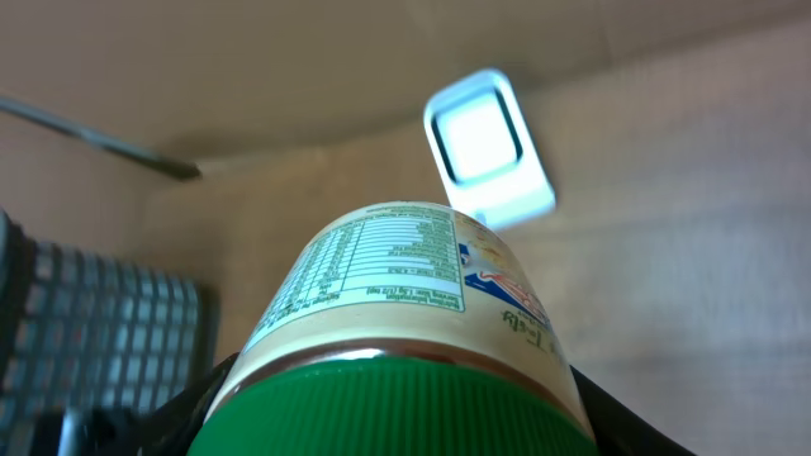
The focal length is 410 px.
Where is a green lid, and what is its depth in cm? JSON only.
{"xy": [382, 405], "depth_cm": 5.4}
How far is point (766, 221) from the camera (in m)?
0.311
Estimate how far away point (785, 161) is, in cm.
31.4
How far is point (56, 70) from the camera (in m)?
0.561
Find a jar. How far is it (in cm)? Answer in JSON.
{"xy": [401, 361], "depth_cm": 5.8}
